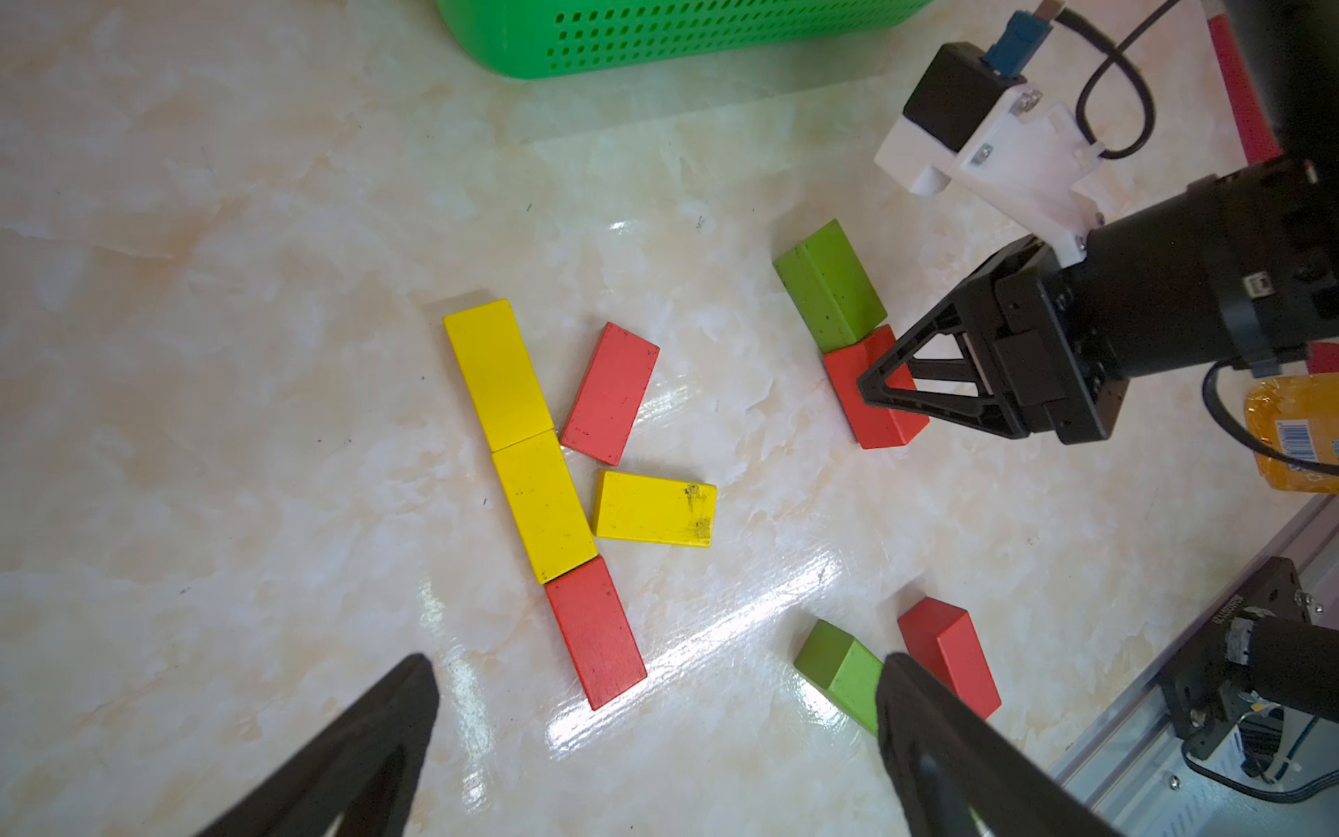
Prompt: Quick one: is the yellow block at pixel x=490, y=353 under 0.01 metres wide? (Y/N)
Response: N

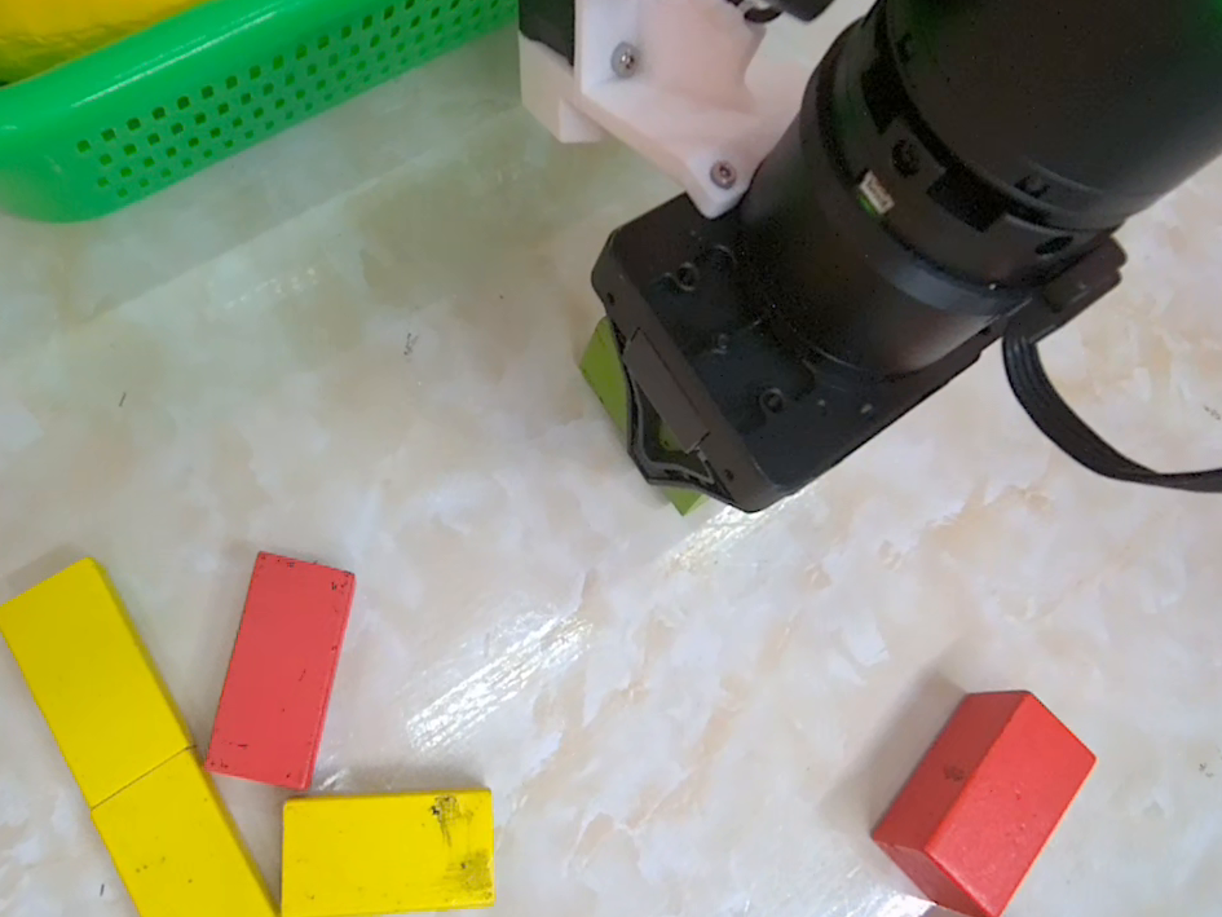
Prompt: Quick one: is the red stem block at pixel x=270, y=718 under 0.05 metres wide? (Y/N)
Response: Y

